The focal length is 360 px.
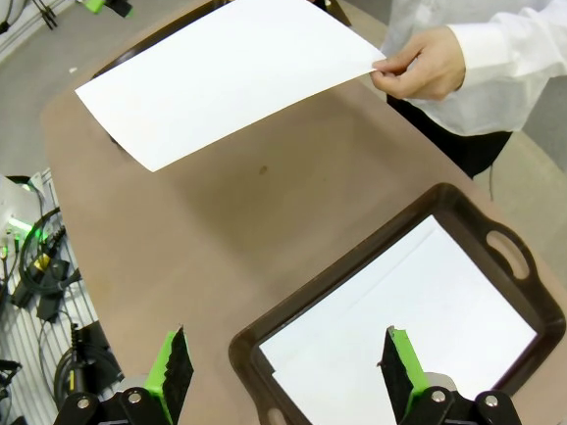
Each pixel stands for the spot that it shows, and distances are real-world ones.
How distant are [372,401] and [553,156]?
1710 millimetres

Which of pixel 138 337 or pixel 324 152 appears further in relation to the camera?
pixel 324 152

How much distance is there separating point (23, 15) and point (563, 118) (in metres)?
4.90

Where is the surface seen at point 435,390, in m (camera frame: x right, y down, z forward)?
(0.045, 0.052, 0.089)

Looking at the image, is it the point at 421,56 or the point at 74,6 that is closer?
the point at 421,56

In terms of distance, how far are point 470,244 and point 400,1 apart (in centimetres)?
43.3

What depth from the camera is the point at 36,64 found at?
257.8 centimetres

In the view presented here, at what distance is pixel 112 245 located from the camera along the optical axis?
54.8cm

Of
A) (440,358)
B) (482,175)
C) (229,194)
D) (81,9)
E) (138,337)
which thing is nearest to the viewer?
(440,358)

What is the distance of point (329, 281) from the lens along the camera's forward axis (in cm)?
44.9

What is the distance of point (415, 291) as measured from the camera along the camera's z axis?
0.43m

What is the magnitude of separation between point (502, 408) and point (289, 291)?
1.317 feet

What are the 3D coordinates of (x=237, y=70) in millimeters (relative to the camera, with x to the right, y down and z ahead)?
(-50, -158, 369)

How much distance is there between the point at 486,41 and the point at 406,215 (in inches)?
9.93

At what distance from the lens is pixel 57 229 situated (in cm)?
75.1

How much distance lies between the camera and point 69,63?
2.40m

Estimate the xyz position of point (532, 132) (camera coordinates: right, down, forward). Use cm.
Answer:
(127.7, -42.9, 148.0)

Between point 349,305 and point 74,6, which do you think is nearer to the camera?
point 349,305

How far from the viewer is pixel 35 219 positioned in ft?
2.46

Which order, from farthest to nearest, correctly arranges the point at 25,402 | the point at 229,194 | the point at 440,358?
the point at 25,402
the point at 229,194
the point at 440,358

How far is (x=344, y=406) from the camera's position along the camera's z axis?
1.276 feet

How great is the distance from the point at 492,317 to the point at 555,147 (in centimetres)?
160.4

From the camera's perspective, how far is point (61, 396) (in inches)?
22.61
